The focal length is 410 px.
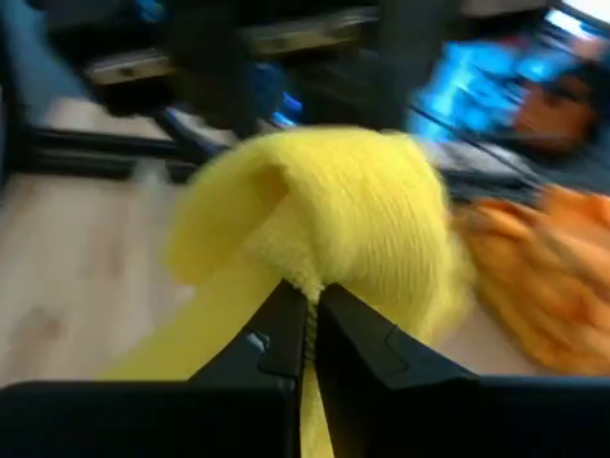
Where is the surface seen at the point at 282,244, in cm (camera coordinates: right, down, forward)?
(-0.5, 0.4, 10.0)

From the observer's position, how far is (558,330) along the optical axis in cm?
37.9

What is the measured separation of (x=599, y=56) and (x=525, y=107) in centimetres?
45.3

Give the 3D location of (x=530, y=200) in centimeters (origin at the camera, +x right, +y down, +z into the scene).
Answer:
(33.0, -4.2, 63.0)

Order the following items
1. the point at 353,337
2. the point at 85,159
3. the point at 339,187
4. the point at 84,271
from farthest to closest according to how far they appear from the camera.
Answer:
1. the point at 85,159
2. the point at 84,271
3. the point at 339,187
4. the point at 353,337

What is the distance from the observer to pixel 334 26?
0.492ft

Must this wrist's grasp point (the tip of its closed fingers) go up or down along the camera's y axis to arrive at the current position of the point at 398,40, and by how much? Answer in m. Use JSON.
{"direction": "up", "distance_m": 0.078}

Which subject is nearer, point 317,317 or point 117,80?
point 317,317

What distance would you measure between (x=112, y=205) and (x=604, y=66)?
3.03 meters

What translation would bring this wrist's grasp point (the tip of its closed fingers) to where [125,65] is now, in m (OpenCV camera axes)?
(-0.070, -0.080, 0.041)

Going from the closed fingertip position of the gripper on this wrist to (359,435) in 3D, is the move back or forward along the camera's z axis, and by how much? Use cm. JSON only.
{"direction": "back", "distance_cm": 4.1}

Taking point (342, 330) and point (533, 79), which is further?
point (533, 79)

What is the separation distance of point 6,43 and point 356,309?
1.425 feet

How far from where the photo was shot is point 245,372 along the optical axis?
0.06 metres

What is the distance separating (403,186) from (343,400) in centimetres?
5.6

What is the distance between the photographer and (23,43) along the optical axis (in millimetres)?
382

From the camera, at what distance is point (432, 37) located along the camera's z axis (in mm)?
136

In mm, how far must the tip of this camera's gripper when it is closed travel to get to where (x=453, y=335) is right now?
348

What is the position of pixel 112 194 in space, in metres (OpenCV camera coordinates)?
(-0.217, -0.039, 0.453)

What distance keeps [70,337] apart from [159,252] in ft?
0.39

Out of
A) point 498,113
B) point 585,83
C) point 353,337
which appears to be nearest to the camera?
point 353,337

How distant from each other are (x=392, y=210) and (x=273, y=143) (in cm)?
3.4

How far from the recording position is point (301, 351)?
0.07m

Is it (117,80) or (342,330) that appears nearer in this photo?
(342,330)

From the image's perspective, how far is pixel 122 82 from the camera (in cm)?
16.3

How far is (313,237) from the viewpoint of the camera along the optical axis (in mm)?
98

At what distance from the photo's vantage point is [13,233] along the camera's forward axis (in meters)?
0.38
